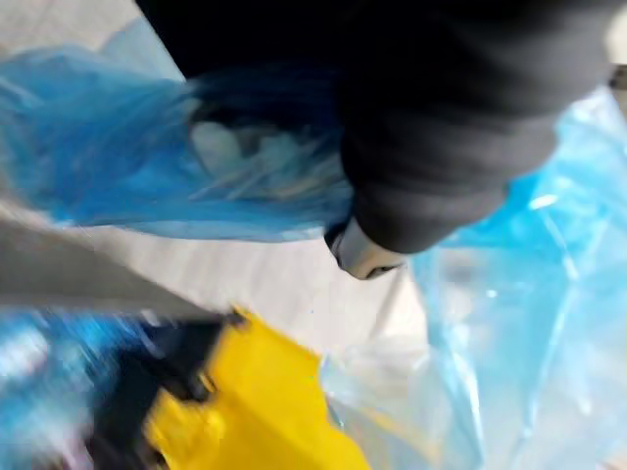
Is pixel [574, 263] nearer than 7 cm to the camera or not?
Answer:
nope
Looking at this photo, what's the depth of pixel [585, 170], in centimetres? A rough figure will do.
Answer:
about 9 cm
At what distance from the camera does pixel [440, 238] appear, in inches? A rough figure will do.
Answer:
about 3 in
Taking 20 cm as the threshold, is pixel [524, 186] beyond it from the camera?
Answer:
nope
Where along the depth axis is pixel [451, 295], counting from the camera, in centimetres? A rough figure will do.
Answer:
about 12 cm
